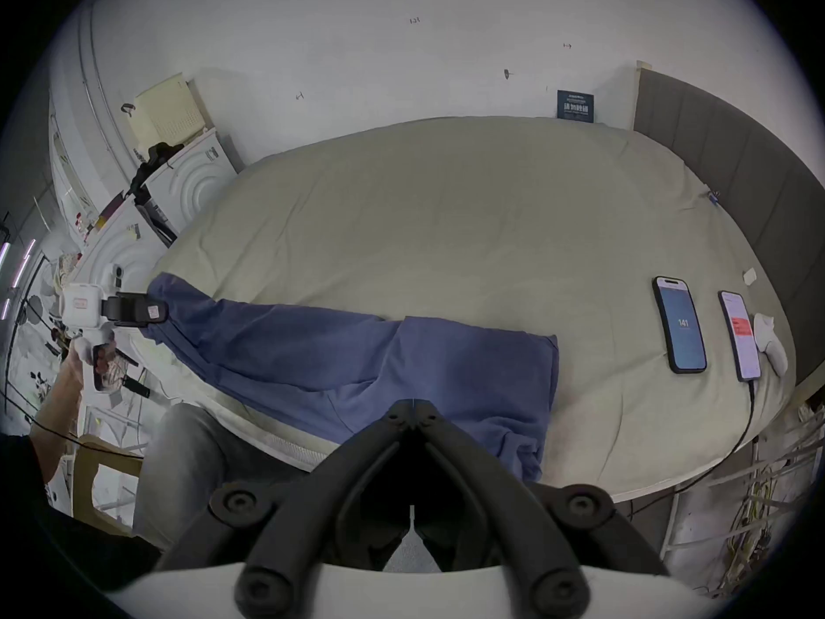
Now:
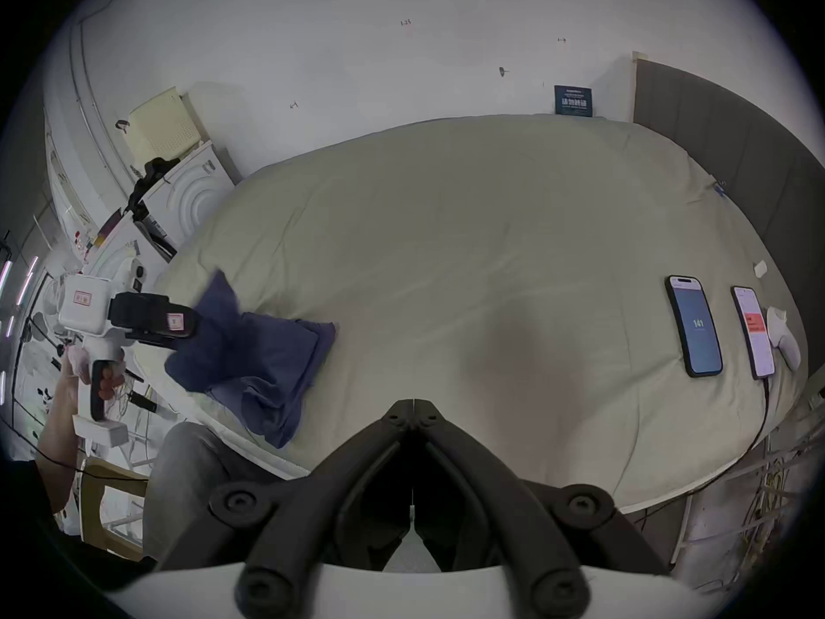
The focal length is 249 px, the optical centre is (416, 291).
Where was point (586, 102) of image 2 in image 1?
[588, 108]
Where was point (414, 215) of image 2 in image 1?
[414, 209]
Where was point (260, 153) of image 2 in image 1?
[264, 142]
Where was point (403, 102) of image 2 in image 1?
[408, 99]
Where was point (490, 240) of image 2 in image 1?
[486, 236]
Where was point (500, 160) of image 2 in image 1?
[500, 161]
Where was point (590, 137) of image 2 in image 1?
[590, 143]
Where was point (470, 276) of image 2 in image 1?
[465, 268]
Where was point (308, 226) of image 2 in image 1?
[310, 216]
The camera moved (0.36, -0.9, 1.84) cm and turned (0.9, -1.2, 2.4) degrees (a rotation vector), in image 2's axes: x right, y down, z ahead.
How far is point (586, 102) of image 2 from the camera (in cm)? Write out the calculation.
Same point in image 1: (588, 108)
Lens distortion: too large to triangulate
Estimated depth ≈ 70.2 cm
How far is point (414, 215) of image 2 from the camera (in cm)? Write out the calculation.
Same point in image 1: (414, 209)
Lens distortion: small
Corrected for the turn = (414, 209) rotated by (-0.9, 1.2, -2.4) degrees = (416, 213)
Parallax in x = 416 - 414 = 2 px, too small to triangulate
Estimated depth ≈ 43.6 cm
